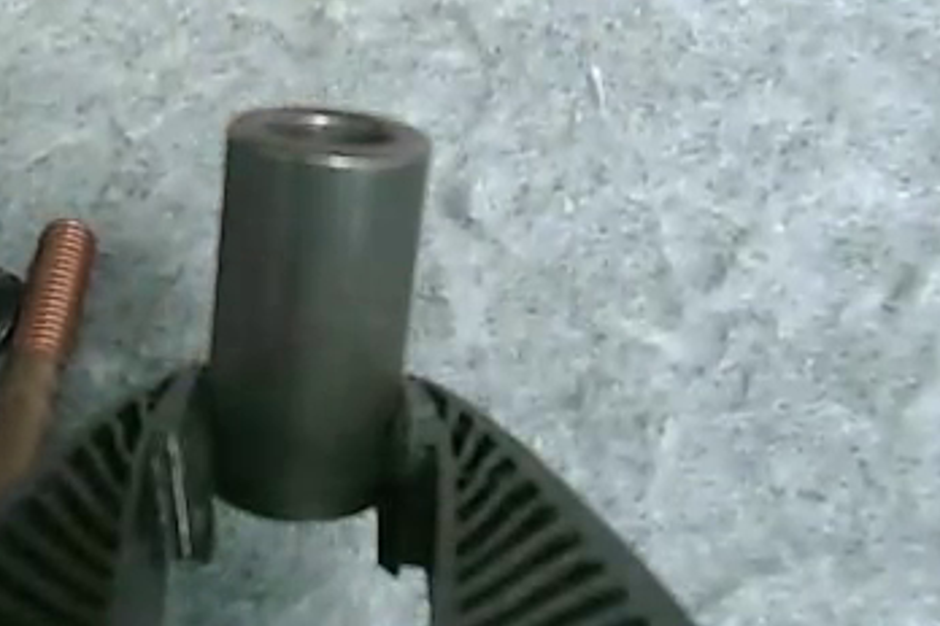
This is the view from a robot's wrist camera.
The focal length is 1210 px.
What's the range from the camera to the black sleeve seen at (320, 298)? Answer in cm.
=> 10.6
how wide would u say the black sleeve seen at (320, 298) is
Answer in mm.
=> 18
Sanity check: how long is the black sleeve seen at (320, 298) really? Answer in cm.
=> 3.8
